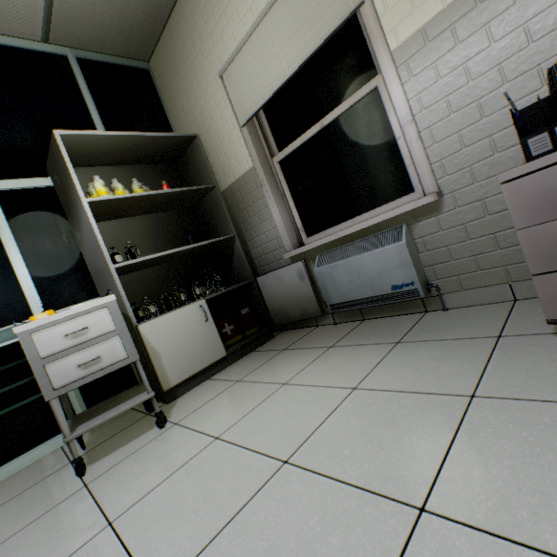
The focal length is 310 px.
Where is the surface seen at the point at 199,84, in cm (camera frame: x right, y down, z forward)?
(-78, -190, 300)

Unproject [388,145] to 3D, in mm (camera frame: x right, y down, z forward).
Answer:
(750, -908, 2105)

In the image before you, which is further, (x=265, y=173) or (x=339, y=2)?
(x=265, y=173)

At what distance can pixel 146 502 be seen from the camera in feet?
3.90

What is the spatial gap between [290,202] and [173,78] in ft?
6.31

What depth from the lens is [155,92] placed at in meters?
3.44

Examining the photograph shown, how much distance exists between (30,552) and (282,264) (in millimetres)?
2377

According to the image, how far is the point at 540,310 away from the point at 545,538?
1.25 m

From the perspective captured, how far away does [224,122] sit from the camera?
2914mm

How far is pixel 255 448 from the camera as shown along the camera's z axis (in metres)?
1.27

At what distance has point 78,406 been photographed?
235cm

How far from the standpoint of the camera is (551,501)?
66 cm

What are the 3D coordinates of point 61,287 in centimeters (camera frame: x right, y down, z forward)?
(-177, 7, 247)

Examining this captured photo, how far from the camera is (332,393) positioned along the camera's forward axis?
1495 mm

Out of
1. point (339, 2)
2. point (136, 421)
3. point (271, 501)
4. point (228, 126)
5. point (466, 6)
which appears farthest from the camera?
point (228, 126)

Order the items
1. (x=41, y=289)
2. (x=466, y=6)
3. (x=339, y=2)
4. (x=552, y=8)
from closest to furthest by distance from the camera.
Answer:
1. (x=552, y=8)
2. (x=466, y=6)
3. (x=339, y=2)
4. (x=41, y=289)

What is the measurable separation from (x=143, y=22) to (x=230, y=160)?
1.53 metres

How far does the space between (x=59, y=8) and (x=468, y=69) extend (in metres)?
3.15

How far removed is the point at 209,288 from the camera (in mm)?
3268

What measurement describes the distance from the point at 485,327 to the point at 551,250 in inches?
21.4

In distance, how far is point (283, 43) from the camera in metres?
2.20

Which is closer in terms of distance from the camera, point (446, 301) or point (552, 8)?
point (552, 8)
